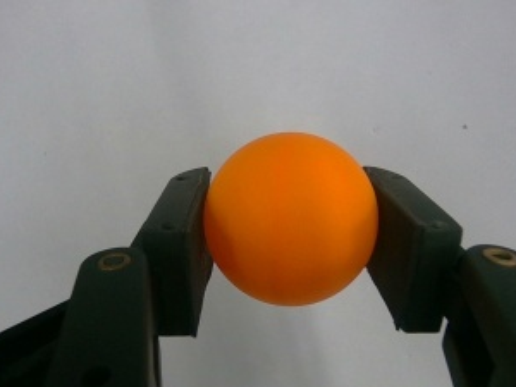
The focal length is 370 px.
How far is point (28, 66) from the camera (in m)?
0.214
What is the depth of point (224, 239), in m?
0.090
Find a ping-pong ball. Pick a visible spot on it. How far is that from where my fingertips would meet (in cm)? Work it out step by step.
Where the fingertips would meet: at (288, 235), depth ≈ 11.2 cm
Ping-pong ball: at (291, 212), depth ≈ 8.4 cm
Ahead = object depth - fingertip depth = 8.4 - 11.2 = -2.8 cm
Right of the fingertips ≈ -0.2 cm
Down from the fingertips ≈ -0.7 cm
Distance = √(ahead² + right² + down²) = √((-2.8)² + (-0.2)² + (-0.7)²) = 2.9 cm
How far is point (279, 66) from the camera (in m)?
0.204
